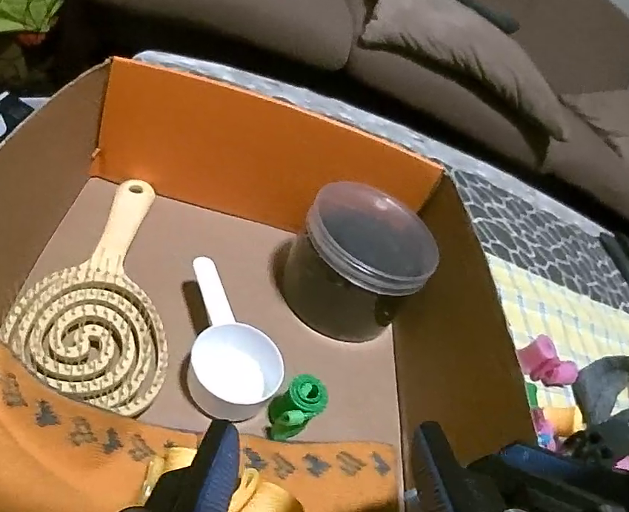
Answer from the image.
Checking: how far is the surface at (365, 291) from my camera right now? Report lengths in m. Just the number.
0.253

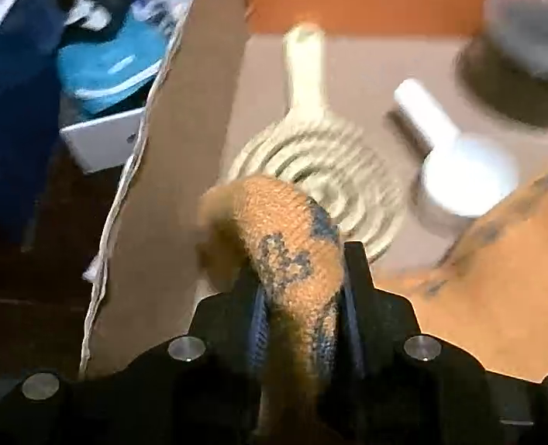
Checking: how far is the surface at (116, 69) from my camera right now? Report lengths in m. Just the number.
0.684

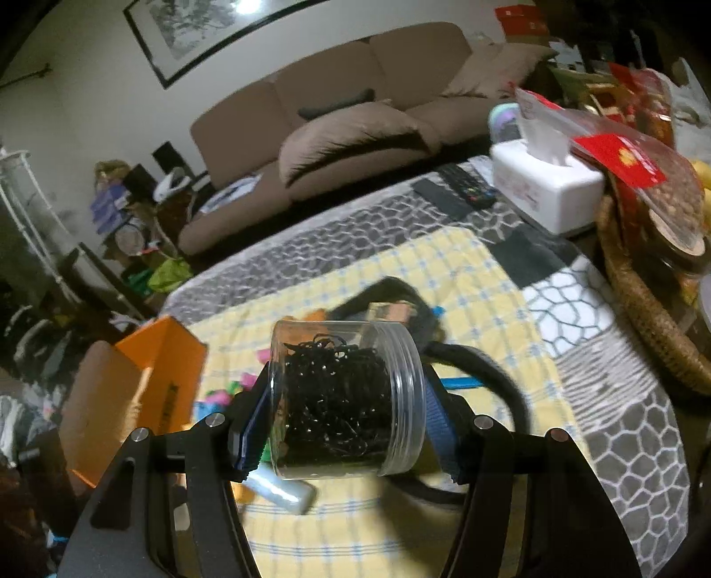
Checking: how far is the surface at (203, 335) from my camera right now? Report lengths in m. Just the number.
0.459

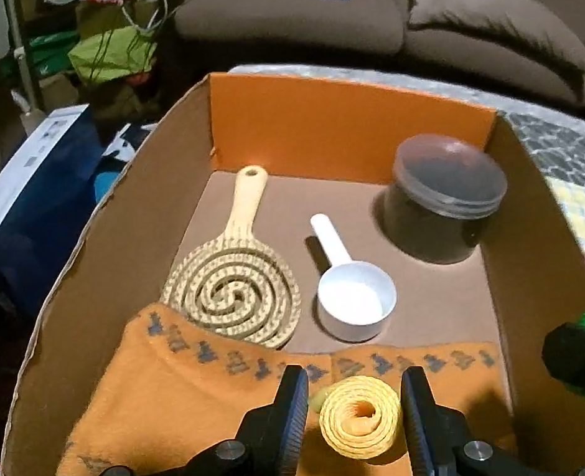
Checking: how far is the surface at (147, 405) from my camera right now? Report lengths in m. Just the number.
0.151

